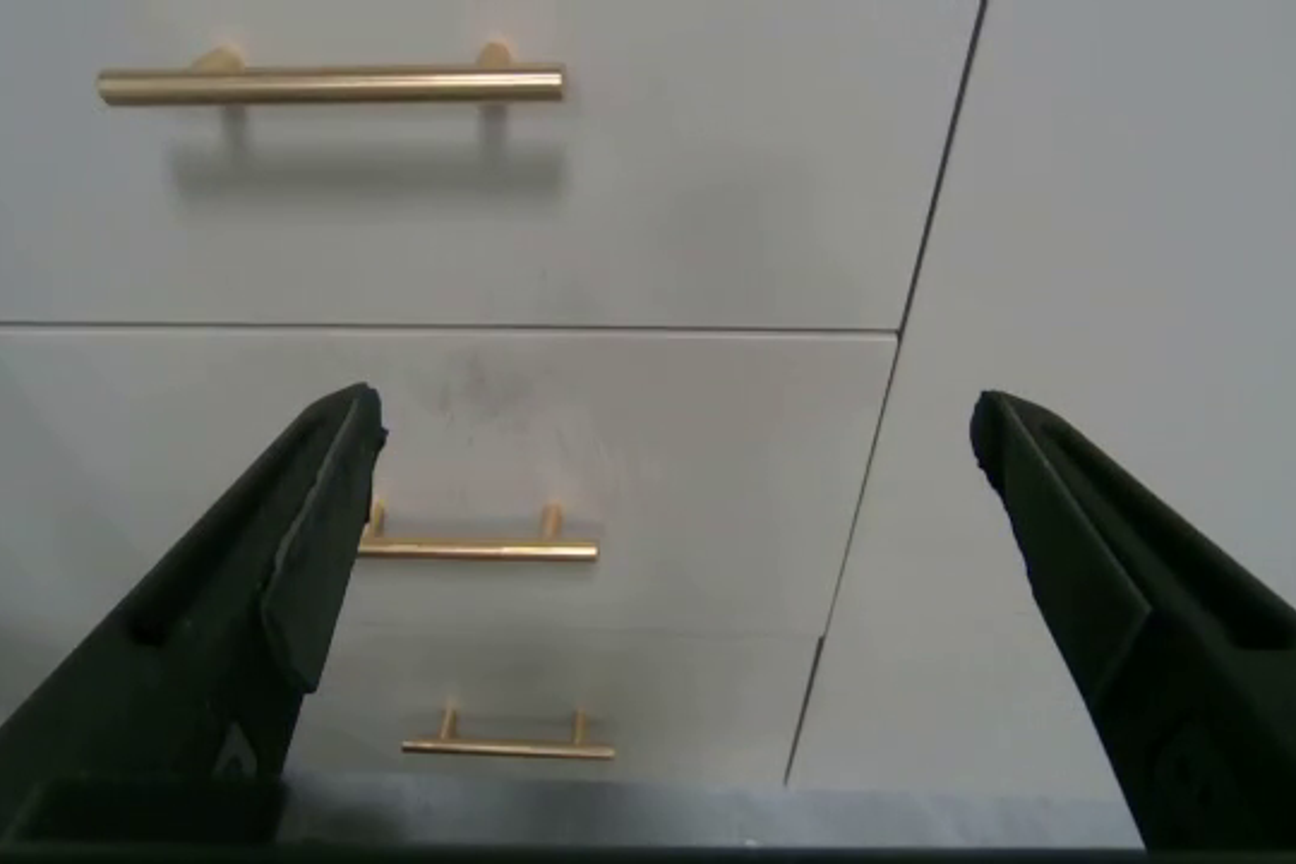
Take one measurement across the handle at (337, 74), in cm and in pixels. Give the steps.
Physical size ≈ 14.8 cm
Endpoints: (99, 78), (562, 72)
Size in the image = √((562 - 99)² + (78 - 72)²) = 463 px
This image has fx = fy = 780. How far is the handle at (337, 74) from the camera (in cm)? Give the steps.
Distance from the camera = focal length · physical size / size in the image = 780 · 14.8 / 463 = 24.9 cm
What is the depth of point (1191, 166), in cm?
29.7
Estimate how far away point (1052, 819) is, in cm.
68.3
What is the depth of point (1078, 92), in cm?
27.6
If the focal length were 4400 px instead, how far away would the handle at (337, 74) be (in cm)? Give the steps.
Distance from the camera = focal length · physical size / size in the image = 4400 · 14.8 / 463 = 140.6 cm
